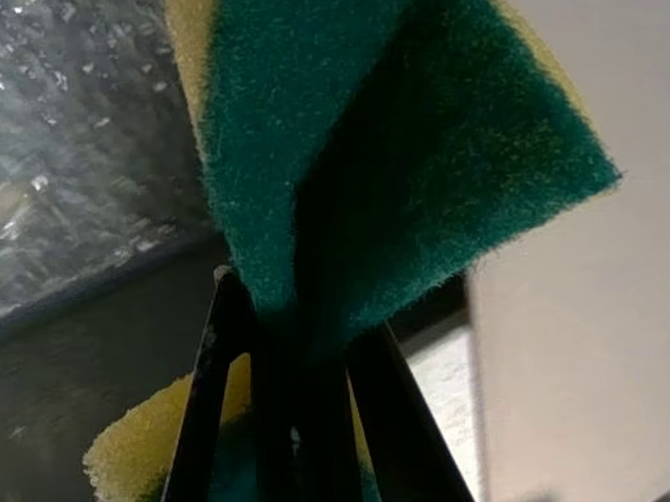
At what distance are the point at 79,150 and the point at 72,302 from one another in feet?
0.295

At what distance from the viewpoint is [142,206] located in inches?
20.48

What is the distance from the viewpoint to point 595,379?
453 millimetres

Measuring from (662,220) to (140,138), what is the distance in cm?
29.2

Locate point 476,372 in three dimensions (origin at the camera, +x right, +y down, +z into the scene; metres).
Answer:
(0.063, 0.056, 0.401)

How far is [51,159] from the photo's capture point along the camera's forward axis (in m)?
0.483

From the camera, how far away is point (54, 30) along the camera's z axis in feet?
1.561

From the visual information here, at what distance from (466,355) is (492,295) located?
2.9cm

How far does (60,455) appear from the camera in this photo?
14.01 inches

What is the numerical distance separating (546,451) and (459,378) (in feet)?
0.258

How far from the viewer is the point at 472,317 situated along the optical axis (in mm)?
393

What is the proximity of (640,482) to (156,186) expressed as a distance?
12.98 inches

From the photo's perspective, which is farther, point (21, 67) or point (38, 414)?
point (21, 67)

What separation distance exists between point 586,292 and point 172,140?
256 mm

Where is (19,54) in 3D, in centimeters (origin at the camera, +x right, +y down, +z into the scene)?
(-17.5, -10.9, 46.6)

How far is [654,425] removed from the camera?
0.494m

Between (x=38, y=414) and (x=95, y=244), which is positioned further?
(x=95, y=244)

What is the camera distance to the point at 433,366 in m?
0.385

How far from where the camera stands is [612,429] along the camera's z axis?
1.543ft

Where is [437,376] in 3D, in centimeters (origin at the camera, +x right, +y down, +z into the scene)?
(4.4, 5.6, 38.6)
